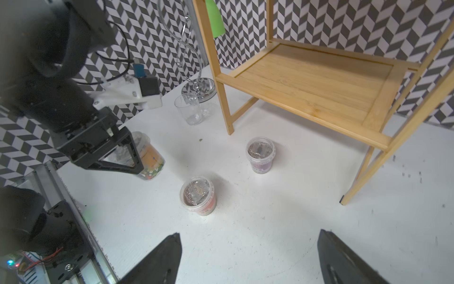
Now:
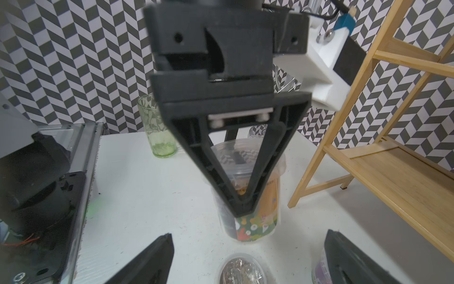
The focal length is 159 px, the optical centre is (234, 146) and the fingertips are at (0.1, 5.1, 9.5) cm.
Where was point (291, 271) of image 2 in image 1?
[237, 171]
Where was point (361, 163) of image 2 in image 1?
[242, 76]
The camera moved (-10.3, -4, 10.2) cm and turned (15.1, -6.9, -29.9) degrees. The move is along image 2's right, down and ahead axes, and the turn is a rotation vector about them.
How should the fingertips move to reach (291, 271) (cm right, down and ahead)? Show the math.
Same point in image 1: (237, 171)
Lens distortion: small
Corrected for the turn = (237, 171) rotated by (-15.1, 6.9, 29.9) degrees = (231, 218)
Disparity in x = 231 - 291 = -60 px
Pixels from centre = 231 - 234 = -3 px
Depth = (focal length * move right - pixels from centre * move ahead) / disparity = (159 * (-10.3) - (-3) * 10.2) / (-60) = (-1637.7 - (-30.6)) / (-60) = -1607.1 / (-60) = 26.8 cm
Right of the camera: about 9.5 cm
Down from the camera: about 19.6 cm
Offset = (right, down, depth) - fingertips = (9.5, 19.6, 26.8) - (0.1, 5.1, 9.5) = (9.4, 14.5, 17.3) cm
Between the fingers? no
